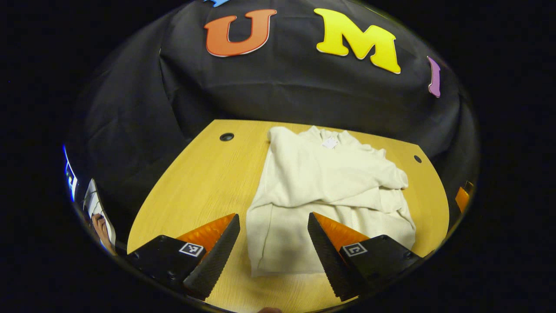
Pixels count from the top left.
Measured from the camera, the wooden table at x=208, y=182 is 34.7cm away.
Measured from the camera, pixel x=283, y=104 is 46.9cm away.
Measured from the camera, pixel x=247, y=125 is 52.4cm away.
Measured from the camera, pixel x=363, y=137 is 46.9cm away.
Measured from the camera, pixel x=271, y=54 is 33.5cm away.
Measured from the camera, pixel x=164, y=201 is 28.9cm away.
